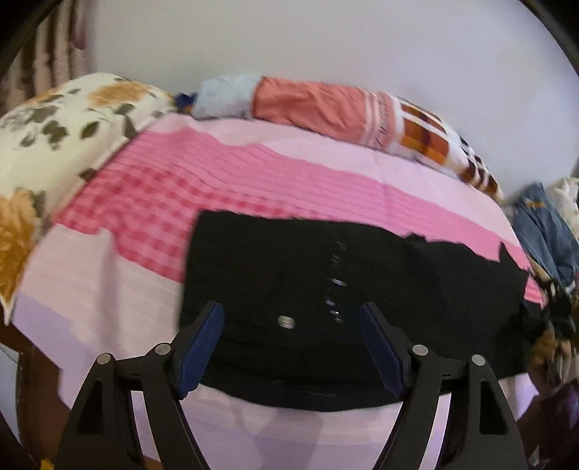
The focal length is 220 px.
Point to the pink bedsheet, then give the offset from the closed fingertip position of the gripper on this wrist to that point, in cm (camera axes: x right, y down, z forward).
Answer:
(253,174), offset (-6.0, -14.8, 21.7)

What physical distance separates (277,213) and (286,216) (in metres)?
0.012

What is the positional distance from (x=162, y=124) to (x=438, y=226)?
2.062ft

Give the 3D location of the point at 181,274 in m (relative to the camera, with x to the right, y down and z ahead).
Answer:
(-0.120, 0.034, 0.223)

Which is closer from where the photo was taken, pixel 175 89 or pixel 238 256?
pixel 238 256

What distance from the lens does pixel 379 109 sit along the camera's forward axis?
0.444 metres

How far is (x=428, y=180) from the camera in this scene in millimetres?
469

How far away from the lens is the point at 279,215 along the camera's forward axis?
0.297 metres

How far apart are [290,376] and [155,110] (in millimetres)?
577

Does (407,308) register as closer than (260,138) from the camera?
Yes

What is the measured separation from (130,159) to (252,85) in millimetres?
337

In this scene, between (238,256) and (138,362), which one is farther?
(238,256)

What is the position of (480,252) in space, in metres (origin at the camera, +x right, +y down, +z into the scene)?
(0.408, 0.019, 0.350)

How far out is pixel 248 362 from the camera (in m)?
0.162

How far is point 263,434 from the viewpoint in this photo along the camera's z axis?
13.9 centimetres

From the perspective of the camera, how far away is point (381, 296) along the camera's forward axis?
20.8 centimetres

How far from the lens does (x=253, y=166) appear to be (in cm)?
35.9

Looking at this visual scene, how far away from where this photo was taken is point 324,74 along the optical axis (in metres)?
0.484
